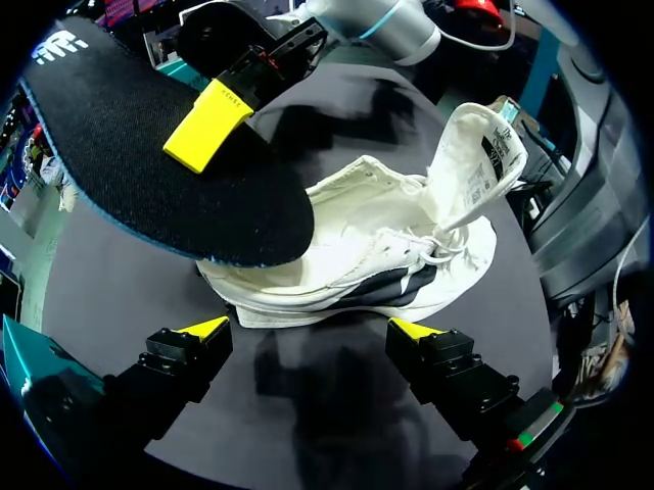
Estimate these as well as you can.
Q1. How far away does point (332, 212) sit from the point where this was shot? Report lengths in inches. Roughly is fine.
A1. The camera is 6 inches from point (332, 212).

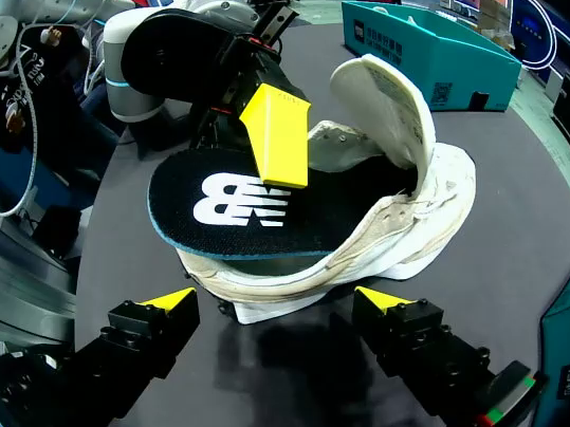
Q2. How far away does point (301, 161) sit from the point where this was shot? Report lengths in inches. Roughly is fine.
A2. The camera is 4 inches from point (301, 161).

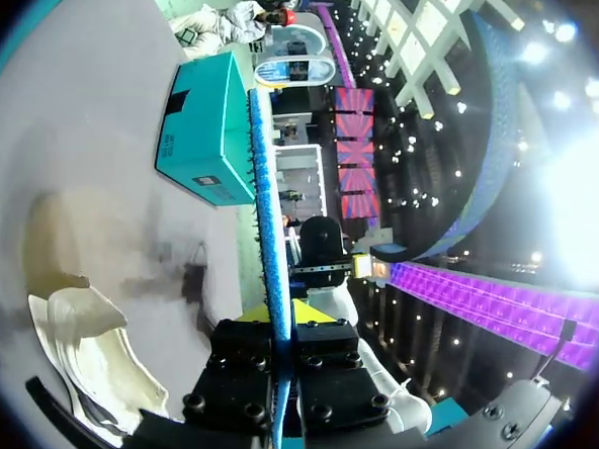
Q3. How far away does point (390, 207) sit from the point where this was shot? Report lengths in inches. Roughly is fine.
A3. The camera is 255 inches from point (390, 207).

